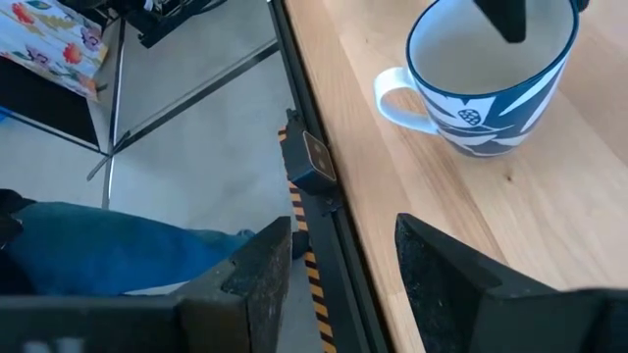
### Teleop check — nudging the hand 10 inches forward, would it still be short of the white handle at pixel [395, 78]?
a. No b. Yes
a

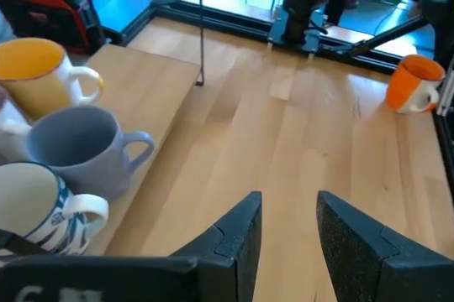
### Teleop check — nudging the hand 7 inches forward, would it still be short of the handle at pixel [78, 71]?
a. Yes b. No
a

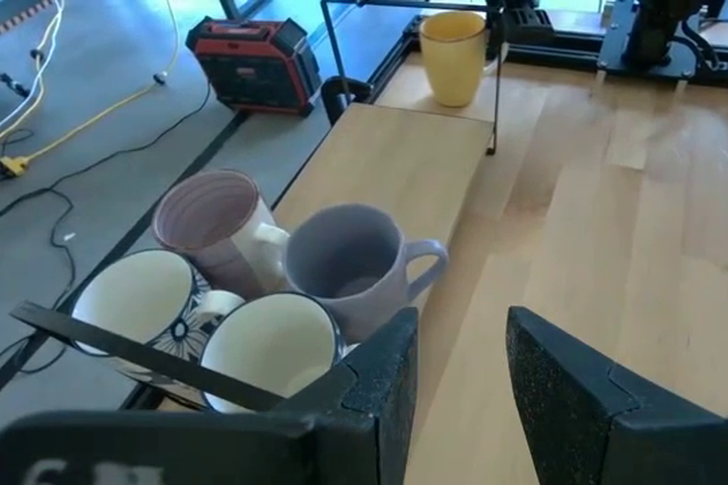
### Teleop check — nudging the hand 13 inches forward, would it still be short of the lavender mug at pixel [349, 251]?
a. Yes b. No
b

